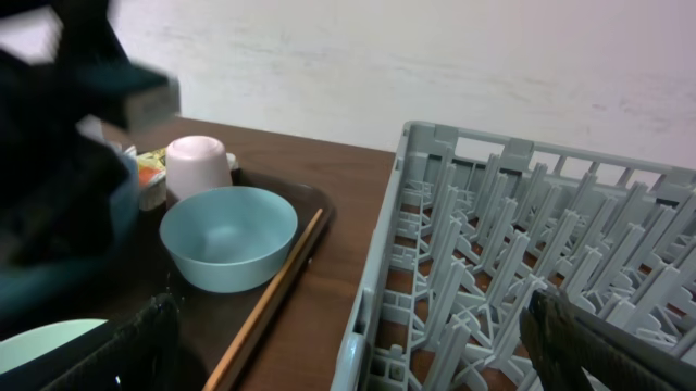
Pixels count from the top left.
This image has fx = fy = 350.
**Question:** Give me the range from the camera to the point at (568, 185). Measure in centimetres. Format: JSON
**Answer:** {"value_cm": 43.8}

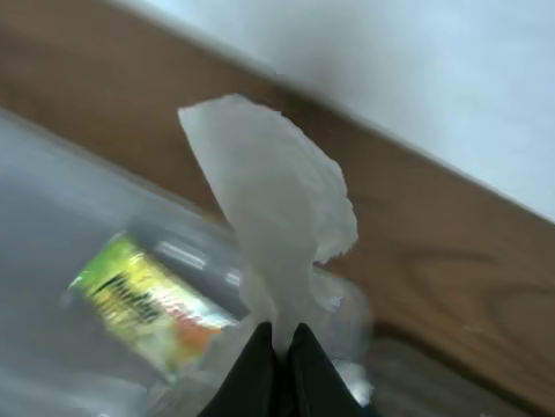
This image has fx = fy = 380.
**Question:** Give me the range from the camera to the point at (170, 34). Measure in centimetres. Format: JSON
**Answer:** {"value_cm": 32.1}

